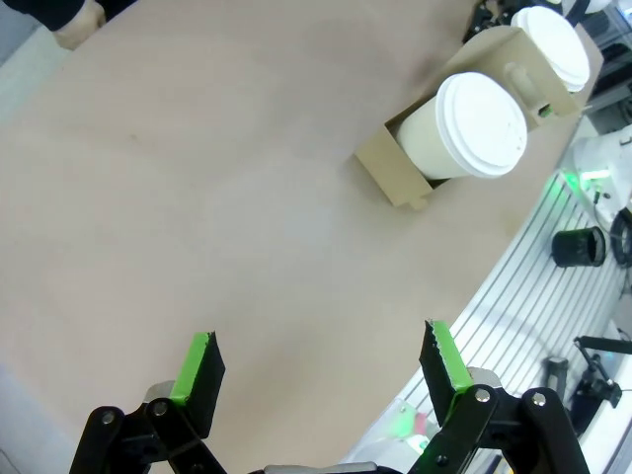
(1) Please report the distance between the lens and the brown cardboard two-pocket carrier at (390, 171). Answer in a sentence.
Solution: The photo places the brown cardboard two-pocket carrier at (390, 171) at a depth of 36.7 centimetres.
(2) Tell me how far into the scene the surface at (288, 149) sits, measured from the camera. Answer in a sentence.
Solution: The surface at (288, 149) sits 40.0 centimetres from the camera.
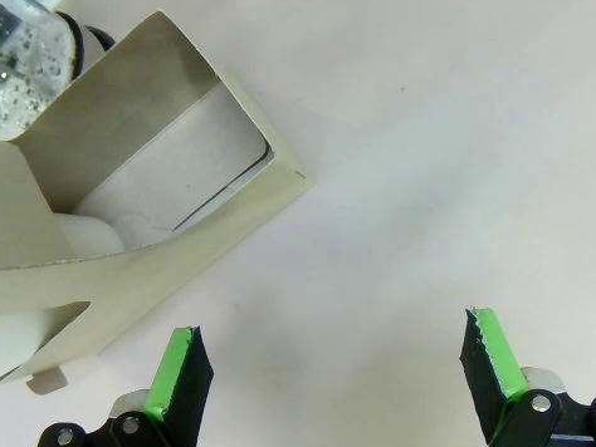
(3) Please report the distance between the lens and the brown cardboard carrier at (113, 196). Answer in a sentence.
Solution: The photo places the brown cardboard carrier at (113, 196) at a depth of 26.7 centimetres.
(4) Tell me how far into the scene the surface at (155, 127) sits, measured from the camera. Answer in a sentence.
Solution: The surface at (155, 127) sits 25.2 centimetres from the camera.
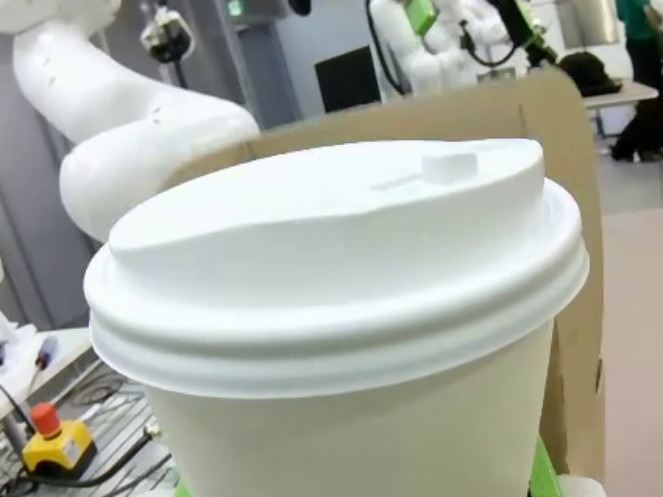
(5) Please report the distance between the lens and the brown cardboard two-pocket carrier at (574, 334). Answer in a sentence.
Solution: The photo places the brown cardboard two-pocket carrier at (574, 334) at a depth of 15.2 centimetres.
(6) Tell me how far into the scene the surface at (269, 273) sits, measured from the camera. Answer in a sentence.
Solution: The surface at (269, 273) sits 6.7 centimetres from the camera.
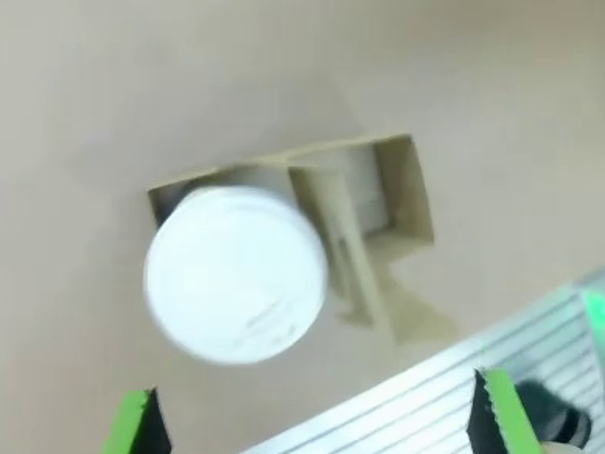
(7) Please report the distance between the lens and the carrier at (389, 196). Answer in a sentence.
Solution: The photo places the carrier at (389, 196) at a depth of 46.9 centimetres.
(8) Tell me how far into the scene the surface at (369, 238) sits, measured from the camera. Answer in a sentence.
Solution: The surface at (369, 238) sits 47.5 centimetres from the camera.
